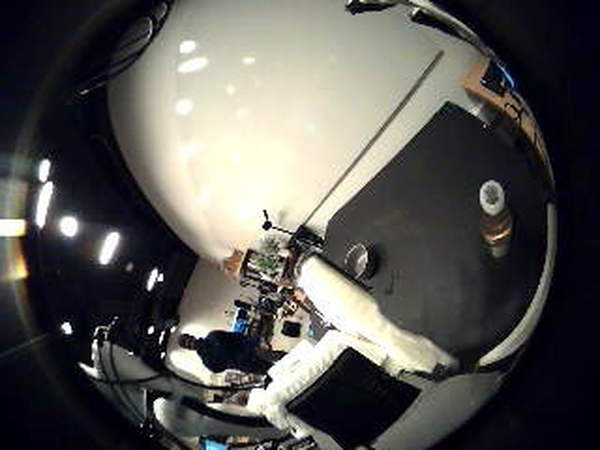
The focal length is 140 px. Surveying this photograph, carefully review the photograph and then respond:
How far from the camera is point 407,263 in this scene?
391 millimetres

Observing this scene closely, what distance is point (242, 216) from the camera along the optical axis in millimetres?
1644

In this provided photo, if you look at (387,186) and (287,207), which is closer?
(387,186)

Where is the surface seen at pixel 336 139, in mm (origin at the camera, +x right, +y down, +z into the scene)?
(203, -439, 700)

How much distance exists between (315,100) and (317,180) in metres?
0.51

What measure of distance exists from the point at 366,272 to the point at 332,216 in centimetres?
73.6

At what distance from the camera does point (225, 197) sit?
56.40 inches

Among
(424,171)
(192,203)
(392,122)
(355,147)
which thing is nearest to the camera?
(424,171)

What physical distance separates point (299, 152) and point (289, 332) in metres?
3.09

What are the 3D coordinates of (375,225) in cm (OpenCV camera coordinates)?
(36.1, 1.9, 63.1)

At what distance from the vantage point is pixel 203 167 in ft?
3.75

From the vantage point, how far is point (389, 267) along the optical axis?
0.46m

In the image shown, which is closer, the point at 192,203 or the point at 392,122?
the point at 392,122

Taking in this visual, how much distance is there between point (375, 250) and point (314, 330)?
0.57 meters

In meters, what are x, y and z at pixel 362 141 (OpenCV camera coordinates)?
(0.335, -0.419, 0.661)

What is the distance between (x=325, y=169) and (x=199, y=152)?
1042mm

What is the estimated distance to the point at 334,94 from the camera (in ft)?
1.68

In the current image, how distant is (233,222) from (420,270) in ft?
6.33

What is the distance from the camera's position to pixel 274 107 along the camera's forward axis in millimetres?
631

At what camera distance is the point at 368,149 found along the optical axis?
0.69 m

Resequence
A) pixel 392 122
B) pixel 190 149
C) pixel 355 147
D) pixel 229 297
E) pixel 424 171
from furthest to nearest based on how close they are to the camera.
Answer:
pixel 229 297 > pixel 190 149 > pixel 355 147 > pixel 392 122 > pixel 424 171

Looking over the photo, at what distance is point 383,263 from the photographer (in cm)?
49.5

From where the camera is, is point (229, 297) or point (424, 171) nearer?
point (424, 171)
